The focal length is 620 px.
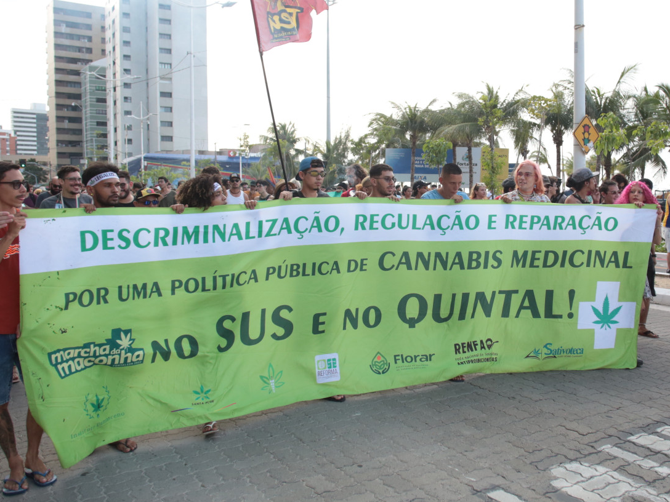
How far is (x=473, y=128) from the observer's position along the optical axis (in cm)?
3757

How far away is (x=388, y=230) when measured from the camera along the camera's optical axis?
5.14 m

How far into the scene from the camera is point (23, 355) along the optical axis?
383 cm

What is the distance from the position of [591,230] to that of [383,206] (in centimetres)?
207

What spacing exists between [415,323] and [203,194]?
200 centimetres

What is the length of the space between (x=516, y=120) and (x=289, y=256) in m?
31.5

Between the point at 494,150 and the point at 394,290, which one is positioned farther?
the point at 494,150

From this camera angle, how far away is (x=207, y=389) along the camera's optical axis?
4.44 meters

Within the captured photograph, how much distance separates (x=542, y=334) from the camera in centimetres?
552

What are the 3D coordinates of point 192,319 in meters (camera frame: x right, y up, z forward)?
(-0.94, -0.46, 4.41)

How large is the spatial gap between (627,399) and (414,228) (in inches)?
88.5

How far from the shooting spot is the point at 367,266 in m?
5.05

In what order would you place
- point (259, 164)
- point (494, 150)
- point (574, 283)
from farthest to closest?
1. point (259, 164)
2. point (494, 150)
3. point (574, 283)

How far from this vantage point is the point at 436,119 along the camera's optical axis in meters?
43.3

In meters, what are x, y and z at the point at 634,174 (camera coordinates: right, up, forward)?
(14.36, 3.67, 28.22)

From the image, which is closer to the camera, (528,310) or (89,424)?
(89,424)

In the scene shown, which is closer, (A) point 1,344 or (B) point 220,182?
(A) point 1,344

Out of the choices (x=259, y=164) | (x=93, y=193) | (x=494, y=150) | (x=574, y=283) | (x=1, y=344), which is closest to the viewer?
(x=1, y=344)

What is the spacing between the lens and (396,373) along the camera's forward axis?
16.8 ft

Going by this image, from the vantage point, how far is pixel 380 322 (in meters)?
5.08

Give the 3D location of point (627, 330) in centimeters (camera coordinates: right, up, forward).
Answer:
(281, -76, 569)

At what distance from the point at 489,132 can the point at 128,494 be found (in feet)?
108

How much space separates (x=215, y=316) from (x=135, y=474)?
3.55ft
